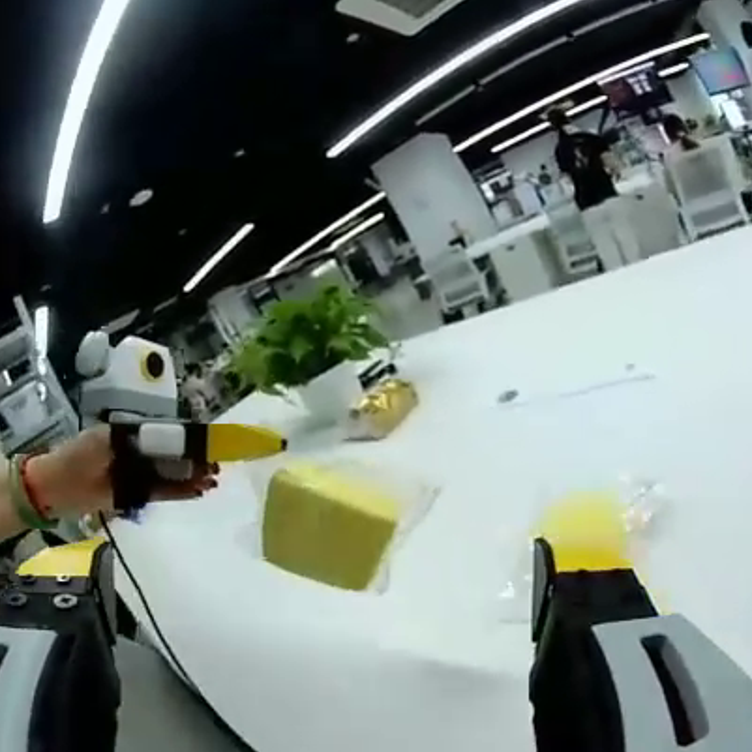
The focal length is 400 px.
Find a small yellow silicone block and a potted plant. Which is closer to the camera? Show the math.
Small yellow silicone block: at (329, 527), depth ≈ 21.5 cm
Potted plant: at (308, 345), depth ≈ 87.5 cm
Comparison: 21.5 < 87.5
Closer: small yellow silicone block
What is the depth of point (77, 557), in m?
0.085
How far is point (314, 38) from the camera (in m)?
2.339
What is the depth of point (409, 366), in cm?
110.0
